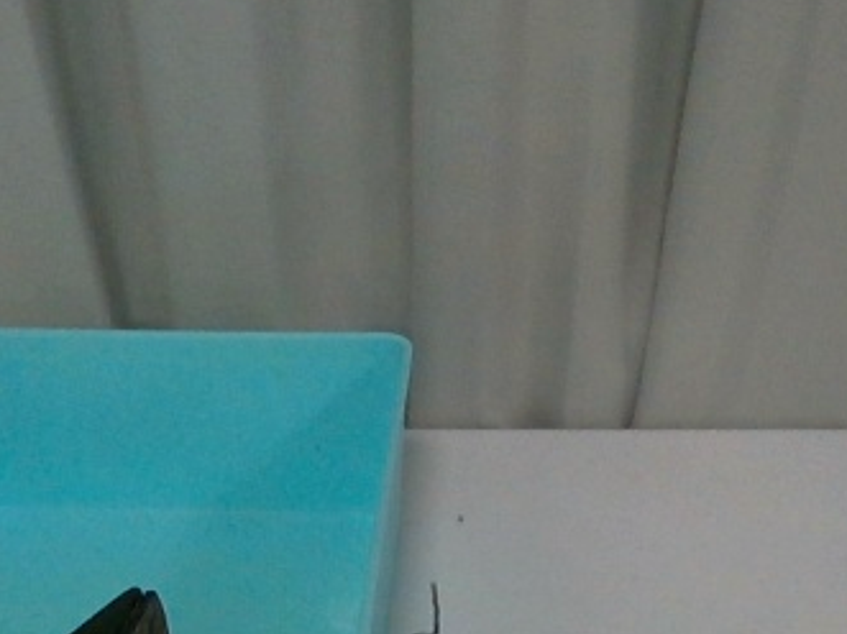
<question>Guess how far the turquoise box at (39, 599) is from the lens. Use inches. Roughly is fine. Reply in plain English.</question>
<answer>Close to 18 inches.</answer>
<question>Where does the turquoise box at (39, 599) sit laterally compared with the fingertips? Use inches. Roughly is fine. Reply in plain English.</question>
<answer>8 inches left, roughly.</answer>
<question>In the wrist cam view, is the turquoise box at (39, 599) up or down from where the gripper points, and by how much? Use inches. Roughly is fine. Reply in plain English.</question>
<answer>10 inches down in the wrist view.</answer>
